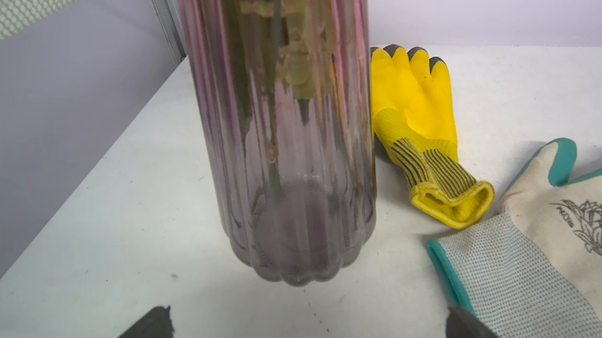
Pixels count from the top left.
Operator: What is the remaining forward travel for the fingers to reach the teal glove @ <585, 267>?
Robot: 5.6 centimeters
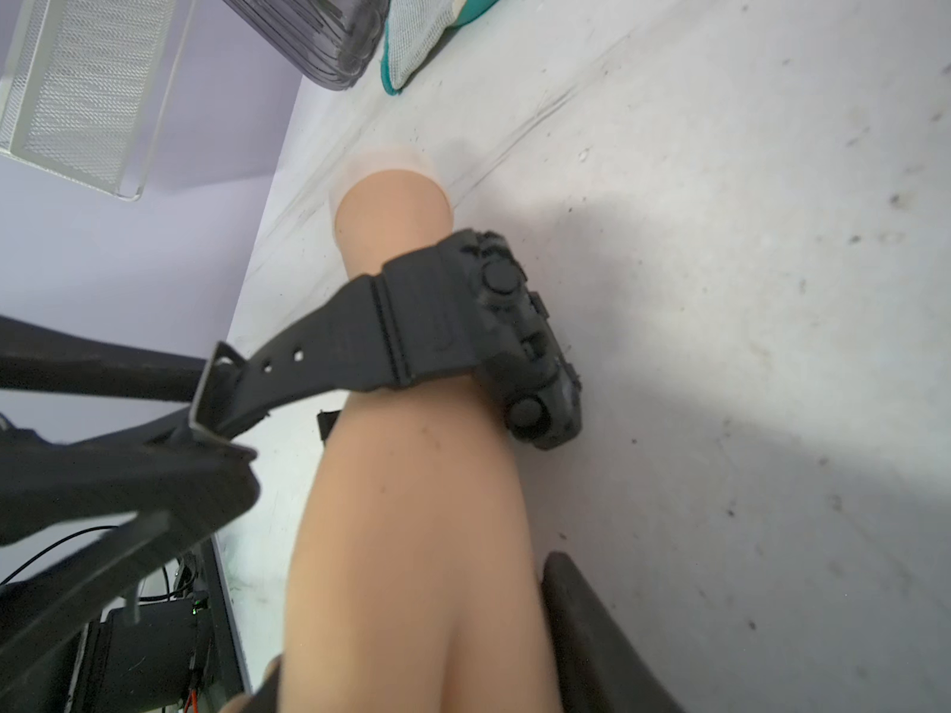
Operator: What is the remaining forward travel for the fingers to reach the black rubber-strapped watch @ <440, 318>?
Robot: 1.2 centimeters
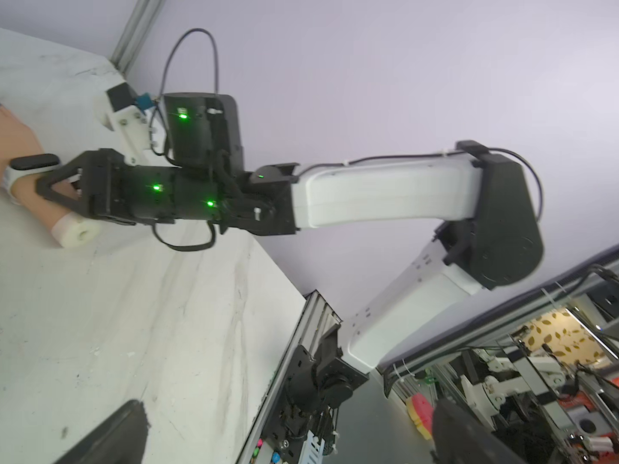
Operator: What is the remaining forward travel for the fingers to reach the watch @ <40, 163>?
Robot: 27.7 centimeters
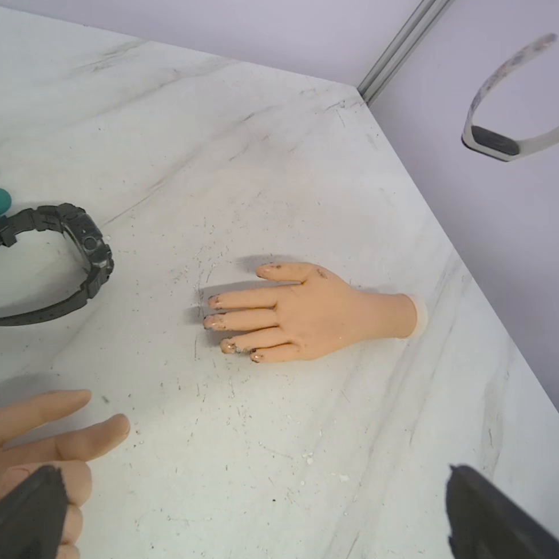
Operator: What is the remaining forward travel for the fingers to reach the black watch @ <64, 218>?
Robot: 19.7 centimeters
